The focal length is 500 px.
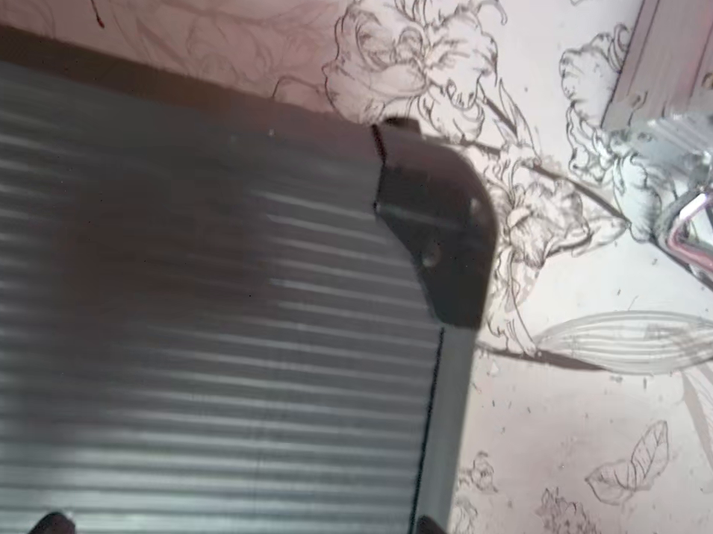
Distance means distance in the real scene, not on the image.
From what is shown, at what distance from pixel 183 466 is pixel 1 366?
1.96 inches

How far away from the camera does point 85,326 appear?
0.108 meters

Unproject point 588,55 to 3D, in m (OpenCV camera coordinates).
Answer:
(0.120, -0.108, 0.306)

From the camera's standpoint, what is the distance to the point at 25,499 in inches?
4.19

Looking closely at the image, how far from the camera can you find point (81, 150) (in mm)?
104

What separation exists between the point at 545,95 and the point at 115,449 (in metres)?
0.270

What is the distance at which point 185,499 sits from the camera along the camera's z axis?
0.406 feet

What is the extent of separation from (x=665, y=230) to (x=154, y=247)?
0.311 m

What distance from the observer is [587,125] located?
0.309 m

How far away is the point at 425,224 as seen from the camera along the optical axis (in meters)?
0.147

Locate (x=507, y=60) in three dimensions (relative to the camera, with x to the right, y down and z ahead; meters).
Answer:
(0.073, -0.100, 0.282)

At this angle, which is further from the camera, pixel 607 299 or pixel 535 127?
pixel 607 299

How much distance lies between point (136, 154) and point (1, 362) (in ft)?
0.180

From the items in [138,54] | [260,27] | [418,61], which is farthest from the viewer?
[418,61]

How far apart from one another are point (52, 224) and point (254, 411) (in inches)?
2.63

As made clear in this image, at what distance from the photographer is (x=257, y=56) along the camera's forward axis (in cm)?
21.9

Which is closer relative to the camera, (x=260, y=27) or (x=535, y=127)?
(x=260, y=27)

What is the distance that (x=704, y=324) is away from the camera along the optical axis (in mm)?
366

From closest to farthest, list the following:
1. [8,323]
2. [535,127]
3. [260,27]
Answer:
[8,323], [260,27], [535,127]

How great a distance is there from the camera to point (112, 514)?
0.116 meters

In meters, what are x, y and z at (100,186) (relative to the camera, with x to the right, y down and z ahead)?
(-0.060, -0.018, 0.106)

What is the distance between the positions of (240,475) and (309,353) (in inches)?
1.38
